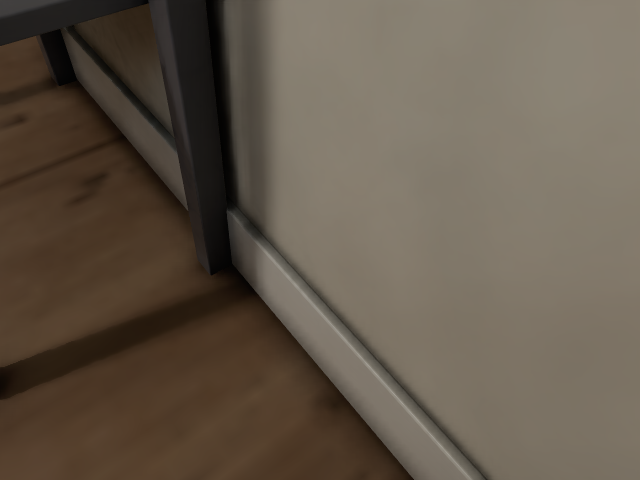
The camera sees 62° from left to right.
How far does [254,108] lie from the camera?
0.406 meters

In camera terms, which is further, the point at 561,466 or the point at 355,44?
the point at 561,466

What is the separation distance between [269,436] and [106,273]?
0.843 feet

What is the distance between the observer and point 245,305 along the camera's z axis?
1.878 feet

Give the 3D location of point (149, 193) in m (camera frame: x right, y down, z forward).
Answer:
(-0.213, -0.058, 0.664)

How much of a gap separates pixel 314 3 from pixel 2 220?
507 mm

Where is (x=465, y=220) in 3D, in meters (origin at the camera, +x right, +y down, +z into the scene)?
(0.076, -0.010, 0.276)

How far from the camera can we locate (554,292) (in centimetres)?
25.0

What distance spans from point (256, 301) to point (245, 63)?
10.78 inches

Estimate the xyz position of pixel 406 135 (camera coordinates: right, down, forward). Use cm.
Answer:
(4.6, -5.5, 28.2)

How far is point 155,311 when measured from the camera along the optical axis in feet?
1.840

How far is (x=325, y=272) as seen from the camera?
1.454 ft

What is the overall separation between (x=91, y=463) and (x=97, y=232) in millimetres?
264

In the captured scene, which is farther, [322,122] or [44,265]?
[44,265]

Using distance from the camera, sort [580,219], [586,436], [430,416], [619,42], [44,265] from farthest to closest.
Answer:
[44,265] > [430,416] > [586,436] > [580,219] > [619,42]

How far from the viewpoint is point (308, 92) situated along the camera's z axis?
13.26 inches

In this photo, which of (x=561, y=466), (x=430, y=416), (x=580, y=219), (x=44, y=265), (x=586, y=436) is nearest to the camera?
(x=580, y=219)

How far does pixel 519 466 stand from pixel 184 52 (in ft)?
1.191

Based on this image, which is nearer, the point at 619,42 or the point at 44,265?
the point at 619,42

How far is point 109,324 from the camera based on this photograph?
548 millimetres

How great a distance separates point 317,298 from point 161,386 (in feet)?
0.585

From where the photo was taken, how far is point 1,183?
658 mm

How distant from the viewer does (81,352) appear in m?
0.527
